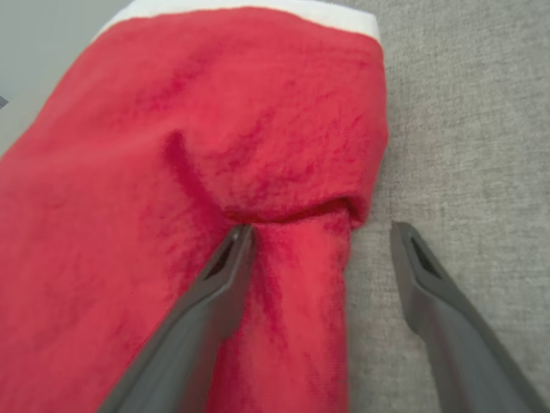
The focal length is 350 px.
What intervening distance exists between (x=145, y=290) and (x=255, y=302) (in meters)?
0.029

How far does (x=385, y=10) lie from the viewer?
0.509 ft

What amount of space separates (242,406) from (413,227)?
0.208ft

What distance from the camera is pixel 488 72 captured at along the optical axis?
0.360ft

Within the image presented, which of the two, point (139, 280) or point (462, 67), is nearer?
point (139, 280)

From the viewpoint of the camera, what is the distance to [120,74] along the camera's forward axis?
0.111 metres

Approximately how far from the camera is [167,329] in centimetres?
7.4

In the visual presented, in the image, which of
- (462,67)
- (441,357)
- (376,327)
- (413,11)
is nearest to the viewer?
(441,357)

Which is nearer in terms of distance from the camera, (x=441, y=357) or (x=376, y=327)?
(x=441, y=357)

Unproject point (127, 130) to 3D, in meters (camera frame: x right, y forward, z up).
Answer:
(-0.044, 0.107, 0.023)

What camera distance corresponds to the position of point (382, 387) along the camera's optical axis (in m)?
0.084

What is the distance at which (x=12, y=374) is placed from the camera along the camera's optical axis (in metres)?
0.091

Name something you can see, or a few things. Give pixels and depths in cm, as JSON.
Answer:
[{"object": "red garment", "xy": [141, 200], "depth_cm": 9.6}]

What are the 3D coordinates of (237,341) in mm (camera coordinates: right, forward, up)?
(-9, 91, -35)

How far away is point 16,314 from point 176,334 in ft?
0.178

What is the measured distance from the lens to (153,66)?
4.28 inches

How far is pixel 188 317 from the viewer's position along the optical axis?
0.077m

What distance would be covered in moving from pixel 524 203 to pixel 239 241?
0.077m
